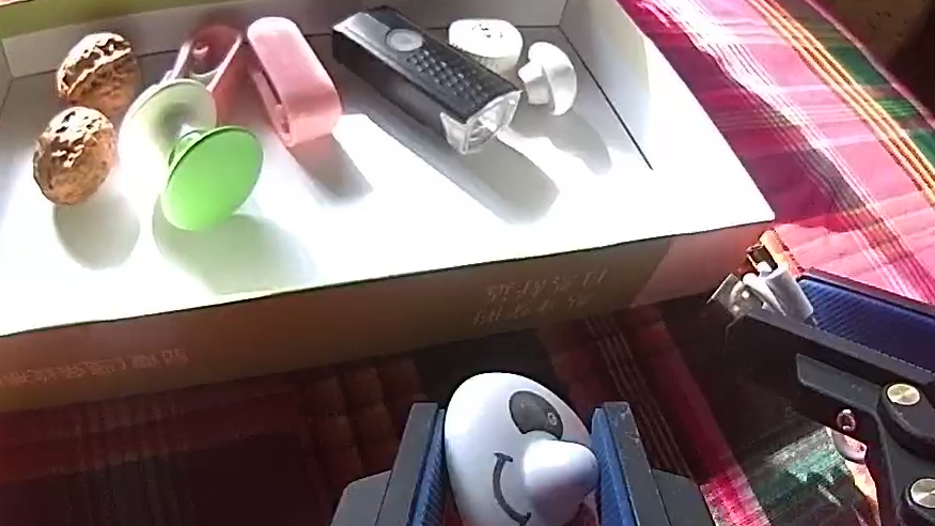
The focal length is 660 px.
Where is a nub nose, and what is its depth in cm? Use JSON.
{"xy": [558, 474], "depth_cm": 10.5}
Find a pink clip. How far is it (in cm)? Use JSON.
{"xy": [295, 81], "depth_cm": 19.1}
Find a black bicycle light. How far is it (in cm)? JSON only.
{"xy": [429, 79], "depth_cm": 20.5}
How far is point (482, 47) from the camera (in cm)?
22.7
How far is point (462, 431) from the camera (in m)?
0.110
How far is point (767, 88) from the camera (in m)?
0.296
